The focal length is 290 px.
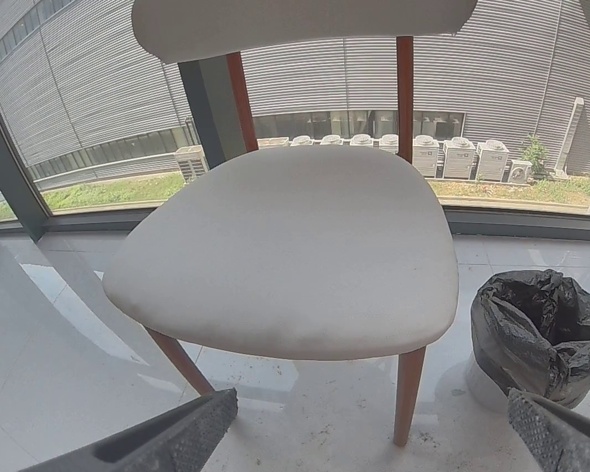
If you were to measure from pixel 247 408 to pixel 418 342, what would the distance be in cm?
42.6

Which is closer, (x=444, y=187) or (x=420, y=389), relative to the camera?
(x=420, y=389)

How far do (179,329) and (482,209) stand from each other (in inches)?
39.01

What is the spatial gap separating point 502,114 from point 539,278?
566 mm

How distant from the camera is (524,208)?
2.665 feet

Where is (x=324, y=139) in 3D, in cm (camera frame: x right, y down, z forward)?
(8.6, -30.7, 89.4)

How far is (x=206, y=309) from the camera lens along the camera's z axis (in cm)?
23.7

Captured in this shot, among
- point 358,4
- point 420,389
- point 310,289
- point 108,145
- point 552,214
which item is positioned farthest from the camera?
point 108,145

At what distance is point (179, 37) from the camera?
362 mm

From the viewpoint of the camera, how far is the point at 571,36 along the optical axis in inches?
17.85

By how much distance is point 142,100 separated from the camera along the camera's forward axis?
0.880 m

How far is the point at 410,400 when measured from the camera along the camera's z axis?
28.5 cm

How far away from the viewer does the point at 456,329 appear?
53.7 cm

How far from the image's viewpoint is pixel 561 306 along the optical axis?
334 millimetres

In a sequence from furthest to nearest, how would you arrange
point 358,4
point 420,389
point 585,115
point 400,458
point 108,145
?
point 108,145, point 585,115, point 420,389, point 400,458, point 358,4

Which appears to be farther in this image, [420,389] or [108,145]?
[108,145]

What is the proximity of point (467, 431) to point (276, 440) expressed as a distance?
339mm

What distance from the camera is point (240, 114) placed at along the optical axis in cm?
54.8

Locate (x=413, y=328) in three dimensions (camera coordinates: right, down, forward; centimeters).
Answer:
(8.3, 6.7, 18.7)

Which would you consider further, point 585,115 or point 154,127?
point 154,127

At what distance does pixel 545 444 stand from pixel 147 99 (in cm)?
111.4

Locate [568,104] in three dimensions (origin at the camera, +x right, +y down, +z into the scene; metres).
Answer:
(0.773, -0.418, 0.564)

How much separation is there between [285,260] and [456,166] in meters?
0.800
